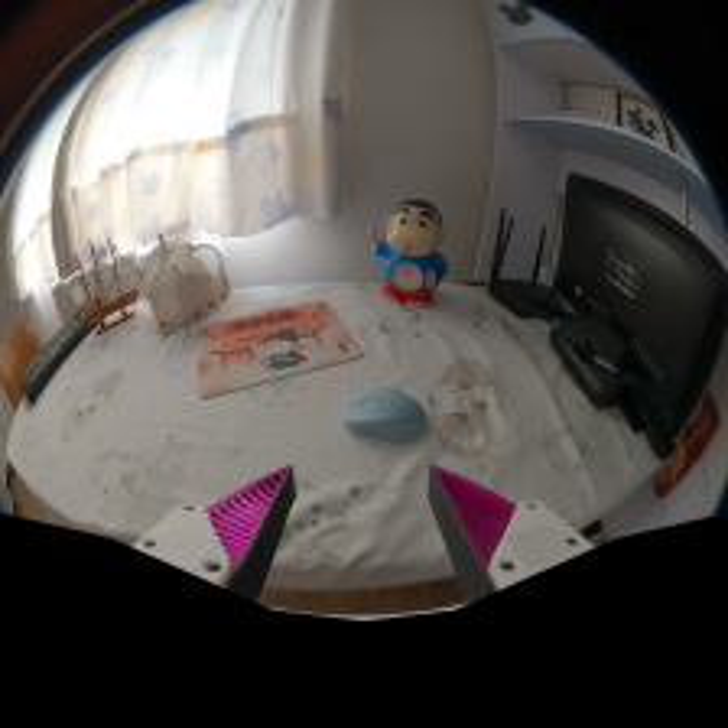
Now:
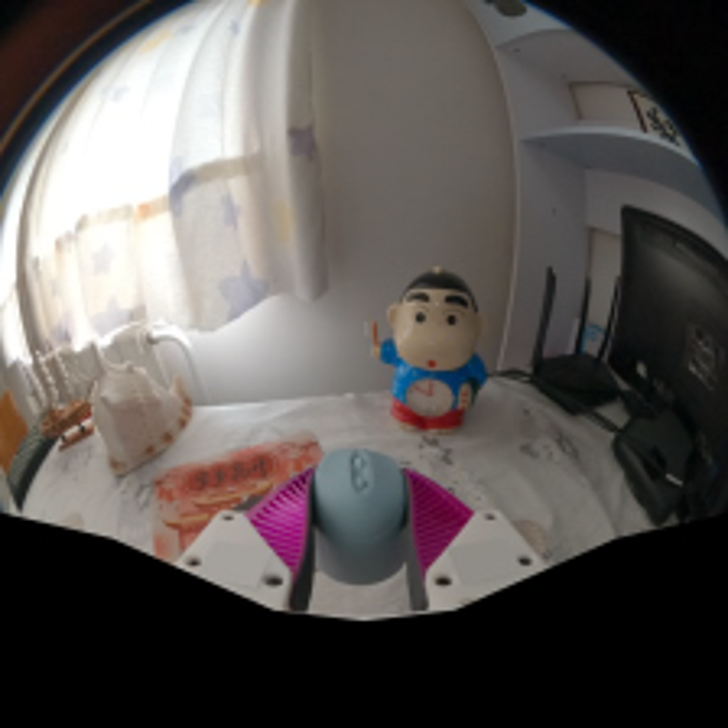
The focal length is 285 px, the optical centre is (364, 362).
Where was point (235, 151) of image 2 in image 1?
[279, 109]
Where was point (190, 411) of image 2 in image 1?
[228, 290]
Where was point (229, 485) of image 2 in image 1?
[263, 325]
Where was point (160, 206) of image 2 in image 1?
[216, 144]
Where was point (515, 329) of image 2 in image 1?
[485, 262]
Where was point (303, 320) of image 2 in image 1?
[318, 237]
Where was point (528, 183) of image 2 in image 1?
[504, 152]
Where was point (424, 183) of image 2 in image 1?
[420, 145]
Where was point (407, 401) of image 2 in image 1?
[393, 280]
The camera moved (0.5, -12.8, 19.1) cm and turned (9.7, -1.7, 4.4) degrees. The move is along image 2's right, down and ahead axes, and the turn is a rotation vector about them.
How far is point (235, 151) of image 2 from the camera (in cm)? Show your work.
In image 1: (279, 109)
Lens distortion: too large to triangulate
Depth: about 41.4 cm
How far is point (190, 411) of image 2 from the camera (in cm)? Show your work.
In image 1: (228, 290)
Lens distortion: too large to triangulate
Depth: about 44.0 cm
